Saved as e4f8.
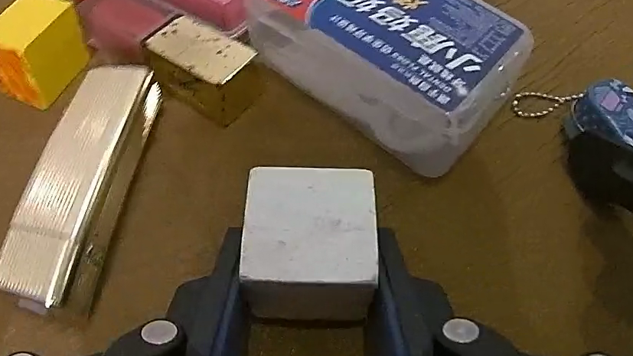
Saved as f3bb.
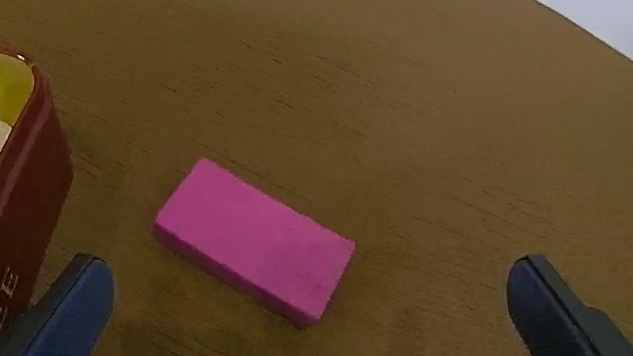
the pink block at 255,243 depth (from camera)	146 mm
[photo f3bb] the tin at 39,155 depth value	124 mm
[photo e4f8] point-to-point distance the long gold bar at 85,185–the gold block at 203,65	53 mm
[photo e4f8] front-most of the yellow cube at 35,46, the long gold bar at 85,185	the long gold bar
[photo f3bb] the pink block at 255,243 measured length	61 mm
